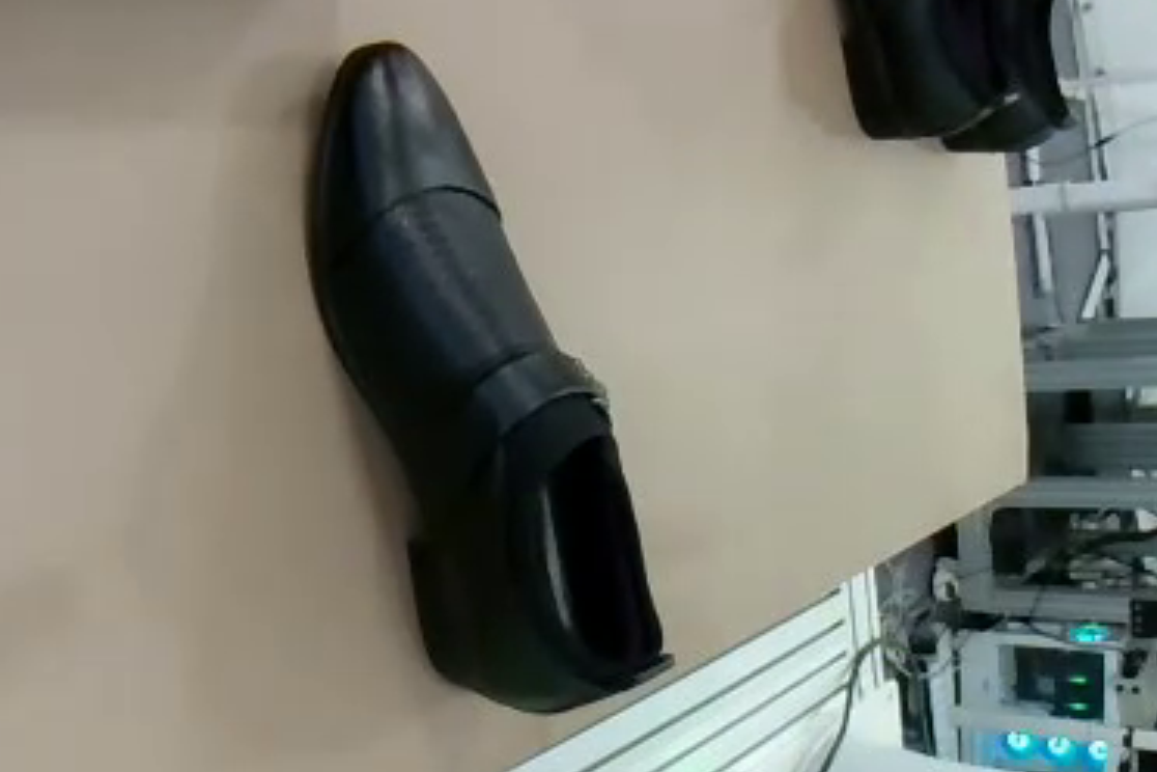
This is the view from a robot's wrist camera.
Longest side of the shoe — how long? A rough figure will do. -> about 11 inches
Quick one: depth of the shoe? A rough figure will do. -> about 16 inches
